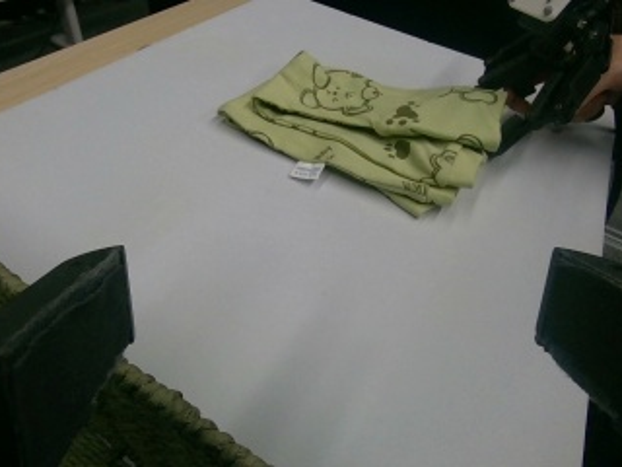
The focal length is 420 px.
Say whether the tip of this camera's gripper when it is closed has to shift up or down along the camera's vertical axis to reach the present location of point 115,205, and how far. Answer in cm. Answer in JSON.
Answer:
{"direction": "up", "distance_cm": 2.9}

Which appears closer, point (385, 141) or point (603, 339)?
point (603, 339)

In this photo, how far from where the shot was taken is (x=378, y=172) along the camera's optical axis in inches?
14.08

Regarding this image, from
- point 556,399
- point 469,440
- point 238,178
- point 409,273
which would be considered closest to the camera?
point 469,440

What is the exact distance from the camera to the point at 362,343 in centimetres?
26.5

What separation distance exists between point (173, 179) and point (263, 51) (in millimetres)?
246

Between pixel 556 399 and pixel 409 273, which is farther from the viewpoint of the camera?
pixel 409 273

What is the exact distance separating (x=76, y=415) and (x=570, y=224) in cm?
40.2

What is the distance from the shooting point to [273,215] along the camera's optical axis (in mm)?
327

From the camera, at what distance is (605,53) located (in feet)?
1.192

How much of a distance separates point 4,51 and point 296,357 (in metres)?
2.026

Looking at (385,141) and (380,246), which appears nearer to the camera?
(380,246)

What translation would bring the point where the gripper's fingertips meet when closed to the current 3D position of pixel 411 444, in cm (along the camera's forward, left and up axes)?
(11.5, -4.8, -10.7)

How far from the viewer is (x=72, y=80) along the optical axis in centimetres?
45.1

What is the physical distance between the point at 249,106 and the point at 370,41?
0.248m

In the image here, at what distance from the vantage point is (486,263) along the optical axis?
0.325 metres

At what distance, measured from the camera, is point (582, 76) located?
1.201 ft

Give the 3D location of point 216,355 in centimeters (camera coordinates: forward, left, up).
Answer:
(24.7, 5.6, -7.2)

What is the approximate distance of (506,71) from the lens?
40.2 cm

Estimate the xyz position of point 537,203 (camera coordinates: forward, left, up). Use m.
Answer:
(0.382, -0.202, 0.027)

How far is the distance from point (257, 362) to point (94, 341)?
184 mm

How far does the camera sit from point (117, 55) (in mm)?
498

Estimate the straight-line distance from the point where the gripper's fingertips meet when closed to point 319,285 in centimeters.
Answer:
17.8

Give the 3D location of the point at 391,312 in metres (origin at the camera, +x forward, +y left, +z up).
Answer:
(0.284, -0.054, -0.053)

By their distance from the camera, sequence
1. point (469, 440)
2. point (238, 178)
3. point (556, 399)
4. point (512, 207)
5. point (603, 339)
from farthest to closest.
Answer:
point (512, 207) → point (238, 178) → point (556, 399) → point (469, 440) → point (603, 339)

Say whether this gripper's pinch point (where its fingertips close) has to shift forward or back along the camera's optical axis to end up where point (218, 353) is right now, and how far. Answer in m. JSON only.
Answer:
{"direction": "forward", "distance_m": 0.134}

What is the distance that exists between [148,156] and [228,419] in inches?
9.03
